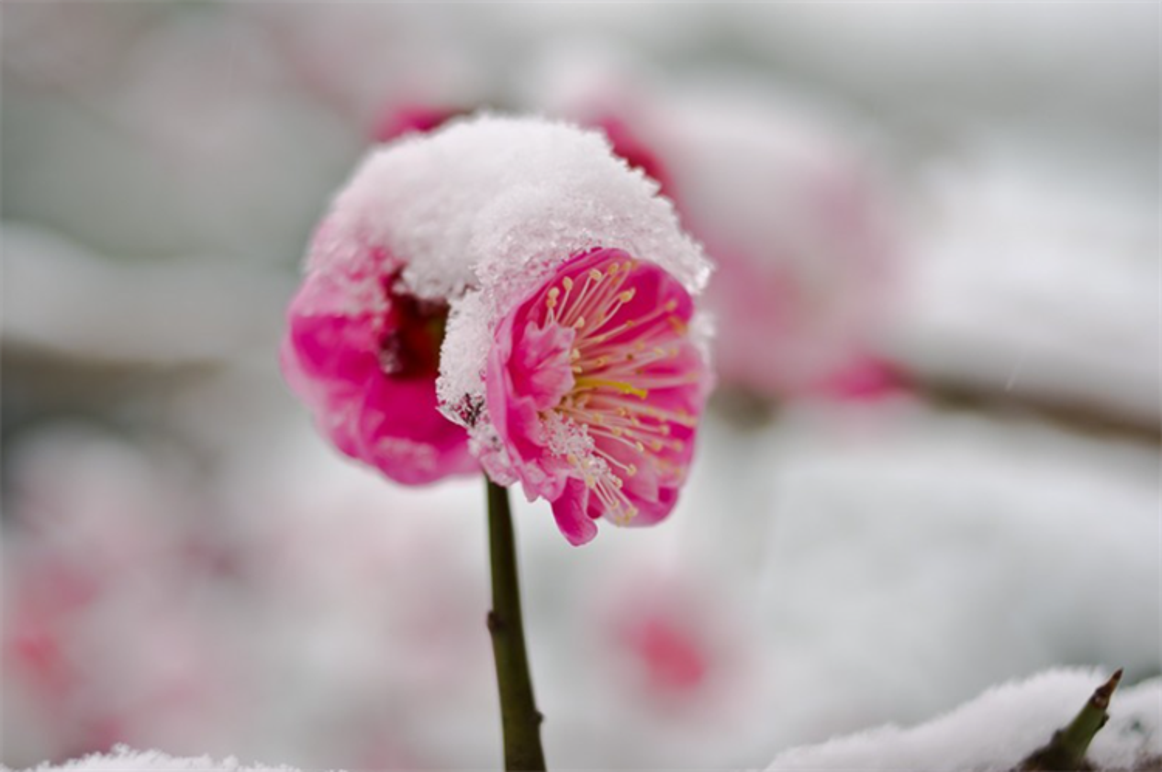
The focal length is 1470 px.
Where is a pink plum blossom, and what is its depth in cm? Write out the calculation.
Pixel: (600, 391)
Opposite edges: (587, 540), (603, 248)
Apparent size = √((603 - 587)² + (540 - 248)²) = 292 px
Physical size ≈ 2.3 cm
Distance = focal length · physical size / apparent size = 1470 · 2.3 / 292 = 11.6 cm
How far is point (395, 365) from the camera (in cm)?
12.3
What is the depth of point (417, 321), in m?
0.122
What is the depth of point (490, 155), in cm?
12.5
